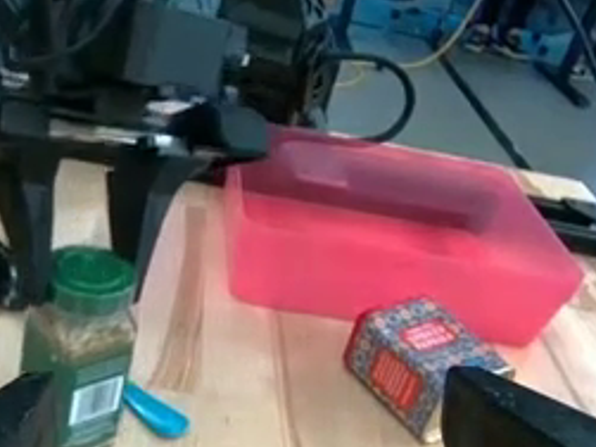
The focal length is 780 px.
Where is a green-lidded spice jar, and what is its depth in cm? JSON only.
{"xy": [81, 329], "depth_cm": 34.7}
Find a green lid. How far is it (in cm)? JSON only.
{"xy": [91, 272], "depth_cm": 35.7}
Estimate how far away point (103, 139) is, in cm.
36.9
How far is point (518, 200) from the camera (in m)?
0.649
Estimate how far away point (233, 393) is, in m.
0.473
